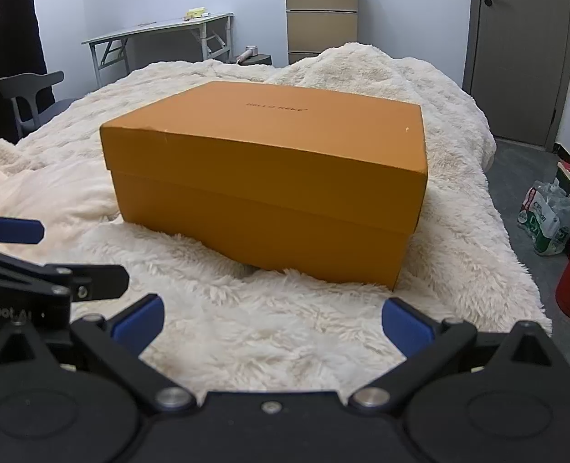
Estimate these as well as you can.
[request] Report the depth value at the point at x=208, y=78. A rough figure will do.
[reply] 125 cm.
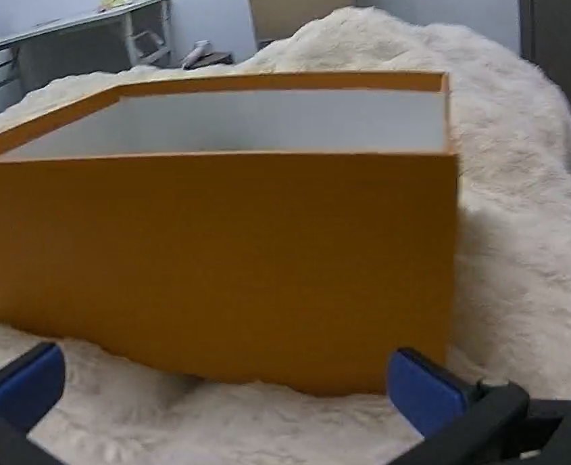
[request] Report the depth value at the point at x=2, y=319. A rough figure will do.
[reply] 28 cm.
